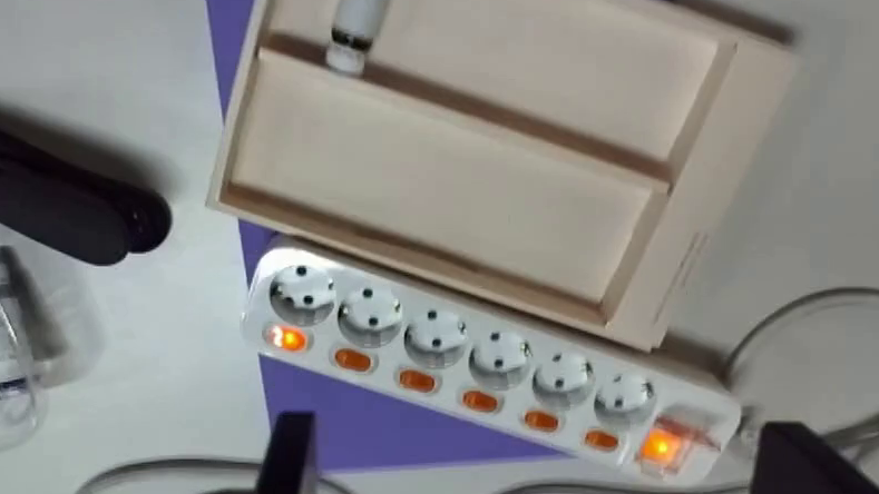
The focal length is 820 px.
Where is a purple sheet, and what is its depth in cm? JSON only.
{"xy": [379, 433], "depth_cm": 56.0}
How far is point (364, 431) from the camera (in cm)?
55.9
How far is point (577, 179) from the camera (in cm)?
47.8
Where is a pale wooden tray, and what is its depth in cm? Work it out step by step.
Position in the image: (523, 162)
Edge pixels: (248, 39), (729, 200)
Apparent size = √((729 − 248)² + (200 − 39)²) = 507 px
Physical size ≈ 28.3 cm
Depth = focal length × physical size ÷ apparent size = 820 × 28.3 ÷ 507 = 45.8 cm
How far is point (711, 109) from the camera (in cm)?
45.0
